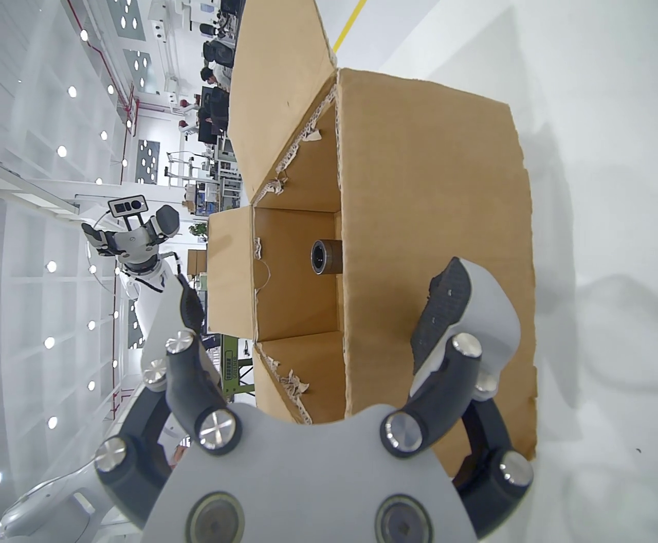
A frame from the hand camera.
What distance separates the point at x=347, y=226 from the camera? 0.127m.
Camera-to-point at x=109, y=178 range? It's roughly 5.937m from the lens.
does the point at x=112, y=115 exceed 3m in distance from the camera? Yes
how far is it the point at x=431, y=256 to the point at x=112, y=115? Estimated: 8.603m.
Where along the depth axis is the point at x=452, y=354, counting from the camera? I'd estimate 0.070m.
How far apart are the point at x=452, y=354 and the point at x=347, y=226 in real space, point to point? My estimate is 0.077m.
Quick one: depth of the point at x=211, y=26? About 3.457m.
